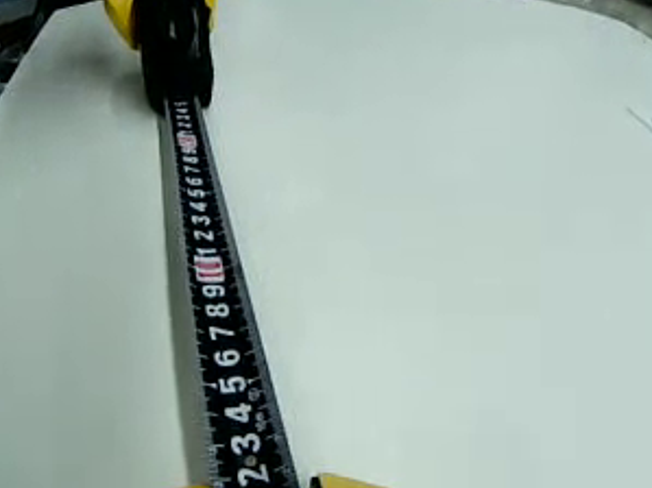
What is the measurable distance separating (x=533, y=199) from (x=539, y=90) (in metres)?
0.191

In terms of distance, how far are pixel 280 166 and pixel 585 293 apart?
0.172m

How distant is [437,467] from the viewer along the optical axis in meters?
0.138

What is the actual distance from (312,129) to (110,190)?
12.7 centimetres

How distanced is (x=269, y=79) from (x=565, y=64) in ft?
1.189

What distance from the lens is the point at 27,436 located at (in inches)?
4.94

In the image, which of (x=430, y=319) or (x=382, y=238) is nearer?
(x=430, y=319)

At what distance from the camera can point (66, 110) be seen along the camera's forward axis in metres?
0.285

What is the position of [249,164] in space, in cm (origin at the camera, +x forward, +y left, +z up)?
(24.7, 4.1, 4.4)

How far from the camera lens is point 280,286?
187 mm

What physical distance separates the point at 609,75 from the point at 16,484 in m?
0.653

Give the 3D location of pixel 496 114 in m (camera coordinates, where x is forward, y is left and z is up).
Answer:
(0.326, -0.131, 0.099)

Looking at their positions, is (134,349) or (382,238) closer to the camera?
(134,349)

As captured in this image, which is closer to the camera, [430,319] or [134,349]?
[134,349]

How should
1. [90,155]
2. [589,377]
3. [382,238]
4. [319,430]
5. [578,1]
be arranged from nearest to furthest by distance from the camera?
[319,430], [589,377], [382,238], [90,155], [578,1]

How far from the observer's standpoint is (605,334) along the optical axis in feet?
0.606

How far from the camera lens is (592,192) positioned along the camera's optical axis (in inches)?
10.51

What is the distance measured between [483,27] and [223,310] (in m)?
0.516

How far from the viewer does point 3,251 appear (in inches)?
7.26

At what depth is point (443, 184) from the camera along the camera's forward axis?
0.250 m

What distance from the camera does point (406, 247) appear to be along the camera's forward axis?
21.1 centimetres

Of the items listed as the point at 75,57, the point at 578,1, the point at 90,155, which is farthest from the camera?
the point at 578,1

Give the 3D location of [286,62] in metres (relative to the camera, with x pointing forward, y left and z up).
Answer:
(0.358, 0.029, 0.150)
